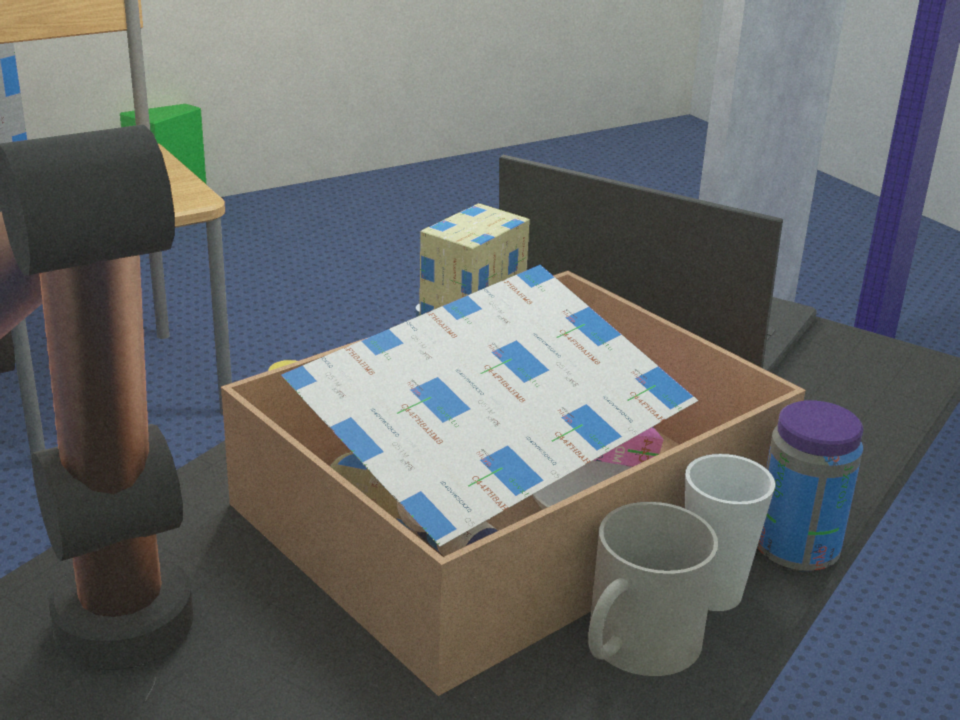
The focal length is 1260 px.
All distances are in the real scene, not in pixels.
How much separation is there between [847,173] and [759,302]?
281.5cm

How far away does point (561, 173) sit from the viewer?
1.317m

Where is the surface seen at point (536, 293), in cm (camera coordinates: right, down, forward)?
(5.3, -6.2, 117.9)

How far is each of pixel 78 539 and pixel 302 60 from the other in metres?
2.882

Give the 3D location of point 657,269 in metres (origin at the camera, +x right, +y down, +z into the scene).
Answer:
(0.185, -0.094, 1.314)

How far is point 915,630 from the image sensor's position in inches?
81.57

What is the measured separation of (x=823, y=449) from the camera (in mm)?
1000

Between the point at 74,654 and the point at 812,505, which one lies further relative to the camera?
the point at 812,505

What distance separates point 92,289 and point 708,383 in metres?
0.605

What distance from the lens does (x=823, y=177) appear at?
394.2 cm

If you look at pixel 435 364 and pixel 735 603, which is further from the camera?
pixel 435 364

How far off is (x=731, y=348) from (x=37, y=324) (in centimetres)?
203.9

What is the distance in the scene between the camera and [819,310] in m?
3.110

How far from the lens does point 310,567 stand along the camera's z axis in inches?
40.38

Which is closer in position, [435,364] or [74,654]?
[74,654]

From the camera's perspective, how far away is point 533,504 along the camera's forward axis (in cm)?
112.9

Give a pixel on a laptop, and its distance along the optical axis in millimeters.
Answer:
(661, 254), 1303 millimeters

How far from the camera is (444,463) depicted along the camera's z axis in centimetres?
100.4
